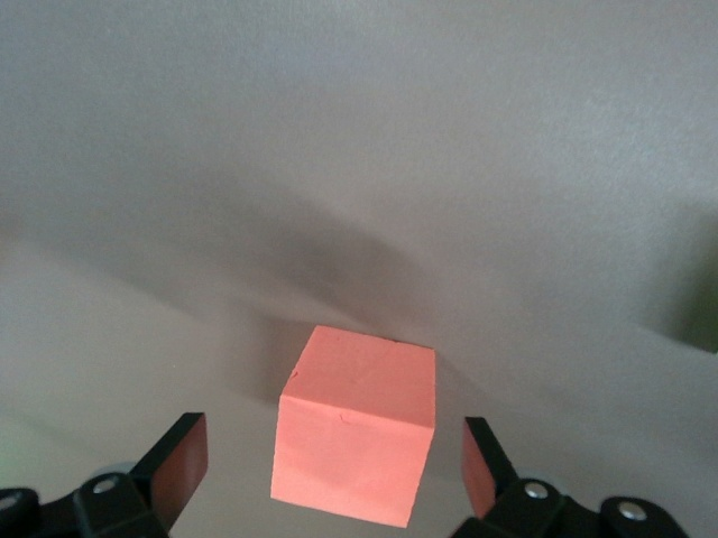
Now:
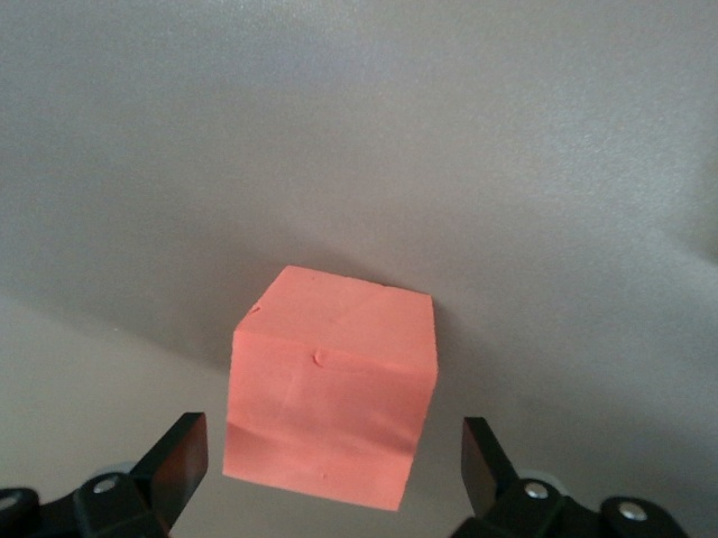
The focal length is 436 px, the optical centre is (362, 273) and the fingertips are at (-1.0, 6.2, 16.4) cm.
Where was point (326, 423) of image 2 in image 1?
[350, 464]
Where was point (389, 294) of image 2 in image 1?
[399, 351]
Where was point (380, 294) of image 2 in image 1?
[392, 351]
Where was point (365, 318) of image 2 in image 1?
[379, 379]
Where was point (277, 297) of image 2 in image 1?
[310, 361]
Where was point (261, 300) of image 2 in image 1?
[298, 365]
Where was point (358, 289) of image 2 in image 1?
[374, 348]
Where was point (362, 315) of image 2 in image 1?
[377, 376]
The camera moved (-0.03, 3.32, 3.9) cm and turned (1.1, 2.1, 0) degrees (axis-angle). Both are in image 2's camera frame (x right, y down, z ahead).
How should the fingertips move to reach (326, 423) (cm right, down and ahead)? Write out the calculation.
Match in image 1: (350, 464)
Lens distortion: small
Corrected for the turn = (350, 464) rotated by (-1.1, -2.1, 0) degrees = (334, 474)
Shift in y = 474 - 423 = 51 px
Pixels from centre = 474 - 273 = 201 px
Depth = (focal length · move down - pixels from centre · move ahead) / shift = (436 · 3.32 - 201 · 3.9) / 51 = (1447.52 - 783.9) / 51 = 663.62 / 51 = 13.0 cm
Right of the camera = (x - centre x) · depth / focal length = (326 - 362) · 13.0 / 436 = -1.1 cm
Down from the camera = (y - centre y) · depth / focal length = (423 - 273) · 13.0 / 436 = 4.5 cm
Offset = (right, down, depth) - fingertips = (-1.1, 4.5, 13.0) - (-1.0, 6.2, 16.4) = (-0.1, -1.7, -3.4) cm
Would the fingertips close on that exact spot? no
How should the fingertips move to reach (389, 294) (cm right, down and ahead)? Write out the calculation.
Match in image 1: (399, 351)
Lens distortion: small
Corrected for the turn = (399, 351) rotated by (-1.1, -2.1, 0) degrees = (383, 359)
Shift in y = 359 - 294 = 65 px
Pixels from centre = 359 - 273 = 86 px
Depth = (focal length · move down - pixels from centre · move ahead) / shift = (436 · 3.32 - 86 · 3.9) / 65 = (1447.52 - 335.4) / 65 = 1112.12 / 65 = 17.1 cm
Right of the camera = (x - centre x) · depth / focal length = (389 - 362) · 17.1 / 436 = 1.1 cm
Down from the camera = (y - centre y) · depth / focal length = (294 - 273) · 17.1 / 436 = 0.8 cm
Offset = (right, down, depth) - fingertips = (1.1, 0.8, 17.1) - (-1.0, 6.2, 16.4) = (2.1, -5.4, 0.7) cm
Would the fingertips close on that exact spot? no
